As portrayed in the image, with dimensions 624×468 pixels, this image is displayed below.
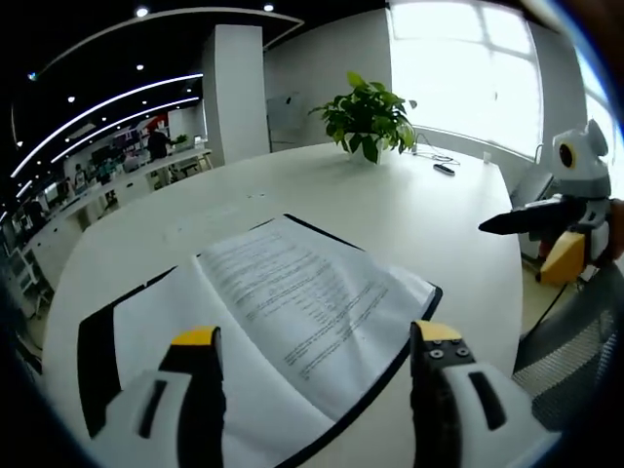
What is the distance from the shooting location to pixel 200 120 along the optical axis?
506.2cm

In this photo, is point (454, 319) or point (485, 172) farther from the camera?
point (485, 172)

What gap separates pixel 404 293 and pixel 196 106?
7215 mm

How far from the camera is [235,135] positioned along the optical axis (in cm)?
239.1

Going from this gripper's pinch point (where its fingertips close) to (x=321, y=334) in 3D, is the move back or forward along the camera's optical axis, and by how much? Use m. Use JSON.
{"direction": "forward", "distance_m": 0.062}

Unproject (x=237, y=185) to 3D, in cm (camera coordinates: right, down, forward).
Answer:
(-24.8, -15.6, 61.7)

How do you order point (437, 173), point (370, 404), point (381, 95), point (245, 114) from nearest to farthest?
point (370, 404) < point (381, 95) < point (437, 173) < point (245, 114)

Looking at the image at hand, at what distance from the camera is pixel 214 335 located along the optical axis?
8.3 centimetres

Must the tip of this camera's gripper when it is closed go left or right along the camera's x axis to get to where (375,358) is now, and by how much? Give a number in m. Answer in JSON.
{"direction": "right", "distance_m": 0.050}

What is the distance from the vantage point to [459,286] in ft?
0.727

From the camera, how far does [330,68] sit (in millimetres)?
2163

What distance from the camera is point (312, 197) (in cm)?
48.8

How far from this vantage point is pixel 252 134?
2.562 m

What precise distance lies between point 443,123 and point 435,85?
43.8 centimetres

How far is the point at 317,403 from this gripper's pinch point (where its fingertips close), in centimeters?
7.4

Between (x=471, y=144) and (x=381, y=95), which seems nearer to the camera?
(x=381, y=95)

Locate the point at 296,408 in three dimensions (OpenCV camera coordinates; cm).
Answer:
(-1.4, 13.6, 11.7)

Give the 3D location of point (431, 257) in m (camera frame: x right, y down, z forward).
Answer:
(0.178, 0.036, 0.277)

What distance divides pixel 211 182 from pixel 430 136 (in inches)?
83.72

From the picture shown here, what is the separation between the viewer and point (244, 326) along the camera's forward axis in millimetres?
186

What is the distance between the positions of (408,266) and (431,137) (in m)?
2.153

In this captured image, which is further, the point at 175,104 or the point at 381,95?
the point at 175,104

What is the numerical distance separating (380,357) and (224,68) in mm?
3042

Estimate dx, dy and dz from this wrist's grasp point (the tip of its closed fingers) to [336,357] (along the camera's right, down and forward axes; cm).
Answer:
(1.6, 4.9, 4.0)

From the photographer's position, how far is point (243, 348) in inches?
6.48

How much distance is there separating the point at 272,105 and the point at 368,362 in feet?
12.400

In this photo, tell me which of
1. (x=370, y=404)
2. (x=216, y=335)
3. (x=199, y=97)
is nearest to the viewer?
(x=216, y=335)
